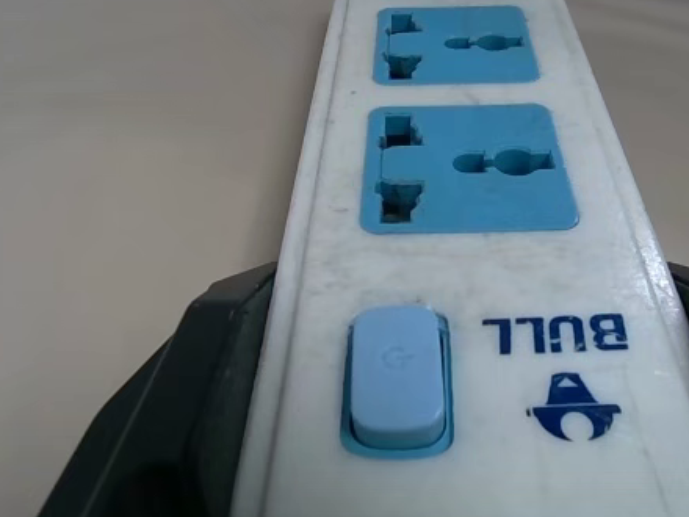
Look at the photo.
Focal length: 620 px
**camera to the surface at (489, 93) distance pls
Give it in mm.**
Roughly 114 millimeters.

**Measured from the camera, is the surface at (431, 173) farther than the surface at (379, 367)? (Y/N)**
Y.

**Estimate how far from the lens the surface at (437, 428) is. Give it in mm.**
Roughly 67 millimeters.

**Distance of the surface at (489, 93) relative to the surface at (379, 367) in mm?**
Roughly 65 millimeters.

**Depth check: which is nearer the camera, the surface at (536, 218) or the surface at (526, 450)?**
The surface at (526, 450).

**Tell me if the surface at (398, 195) is nearer to the camera than 50 millimeters. (Y/N)**
N.

